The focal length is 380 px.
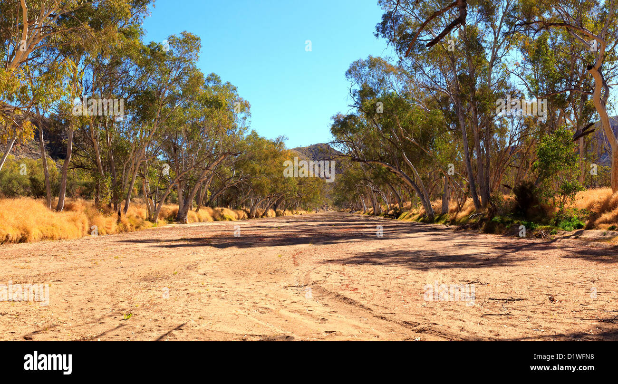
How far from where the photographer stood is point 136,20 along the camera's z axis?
20.7 meters

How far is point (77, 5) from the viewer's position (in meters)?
15.9

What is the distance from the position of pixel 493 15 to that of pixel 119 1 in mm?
20108

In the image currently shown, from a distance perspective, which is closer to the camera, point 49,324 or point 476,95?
point 49,324

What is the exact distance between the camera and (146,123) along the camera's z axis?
24.4 meters

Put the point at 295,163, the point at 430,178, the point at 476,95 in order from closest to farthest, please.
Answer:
the point at 476,95, the point at 430,178, the point at 295,163

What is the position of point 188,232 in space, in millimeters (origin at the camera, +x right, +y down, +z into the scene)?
(-7615, 2528, 23859)

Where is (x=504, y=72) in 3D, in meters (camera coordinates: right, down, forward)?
(13.30, -8.09, 25.77)

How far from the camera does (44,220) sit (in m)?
16.9

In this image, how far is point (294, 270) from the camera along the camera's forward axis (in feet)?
28.9

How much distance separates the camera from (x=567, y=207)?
16.1m

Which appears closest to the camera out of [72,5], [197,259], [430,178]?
[197,259]

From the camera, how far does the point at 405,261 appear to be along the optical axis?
31.8ft

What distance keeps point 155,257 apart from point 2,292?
4.98 metres

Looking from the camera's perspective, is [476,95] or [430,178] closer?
[476,95]

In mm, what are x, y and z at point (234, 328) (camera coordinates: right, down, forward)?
(-823, 1507, 4195)

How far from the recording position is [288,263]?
992 cm

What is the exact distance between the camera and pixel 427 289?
246 inches

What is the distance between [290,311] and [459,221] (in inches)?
929

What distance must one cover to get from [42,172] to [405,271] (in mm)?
48962

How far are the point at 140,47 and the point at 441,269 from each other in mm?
22580
